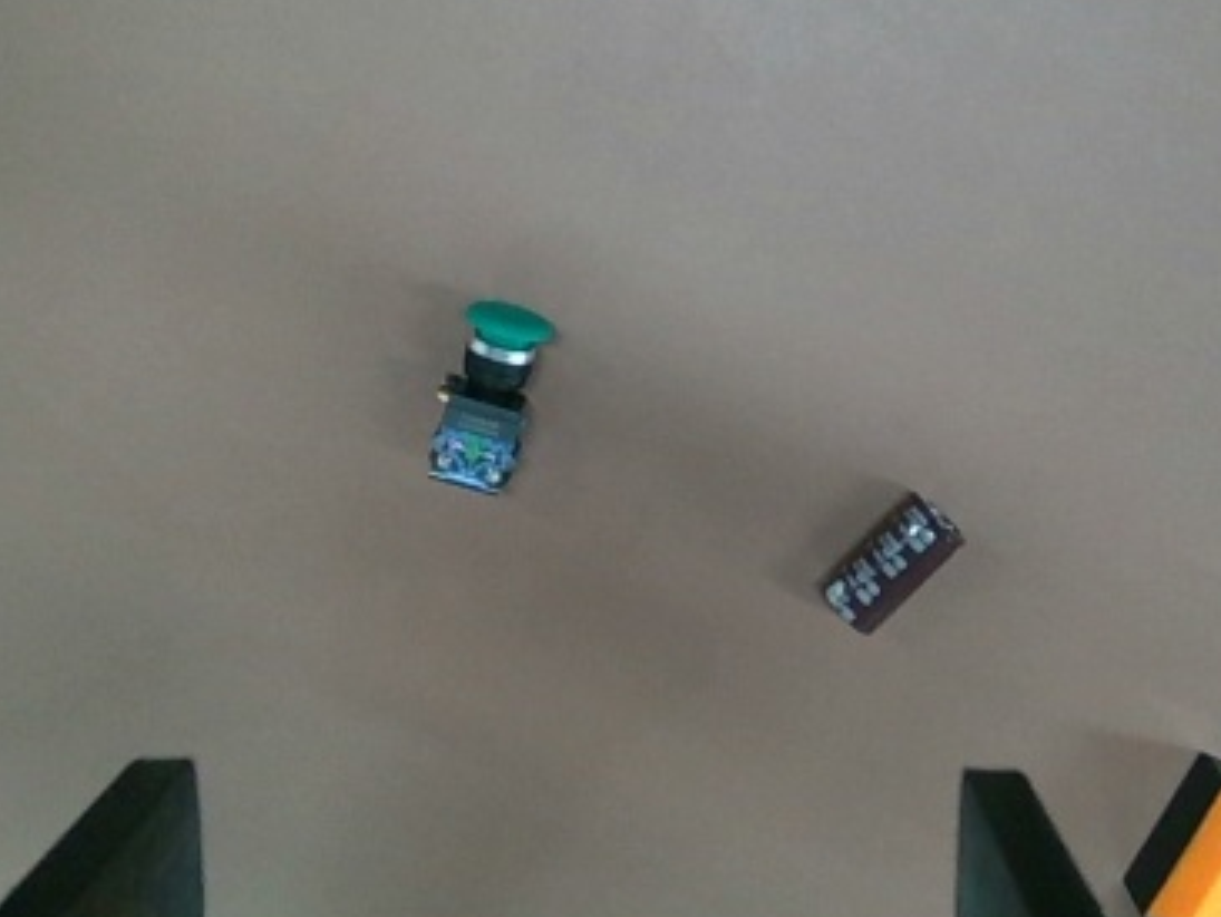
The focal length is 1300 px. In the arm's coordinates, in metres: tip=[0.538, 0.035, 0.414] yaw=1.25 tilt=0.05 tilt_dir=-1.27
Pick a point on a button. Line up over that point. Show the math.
Button: at (490, 399)
Going straight down, the gripper lands at: (680, 329)
Error right in the picture ~ -0.081 m
Error up in the picture ~ -0.026 m
Picture right, in the arm's axes = (cos(yaw), sin(yaw)) = (cos(1.25), sin(1.25)) = (0.315, 0.949)
Picture up, in the arm's axes = (-sin(yaw), cos(yaw)) = (-0.949, 0.315)
Move = error right * picture right + error up * picture up = -0.081 * (0.315, 0.949) + (-0.026) * (-0.949, 0.315) = (-0.001, -0.085) m
New position = tip + move = (0.538, 0.035) + (-0.001, -0.085) = (0.537, -0.050) m
Distance to move = sqrt((-0.001)**2 + (-0.085)**2) = 0.085 m
Lined up before moving (within 0.02 m)? 0.085 >= 0.02, so no
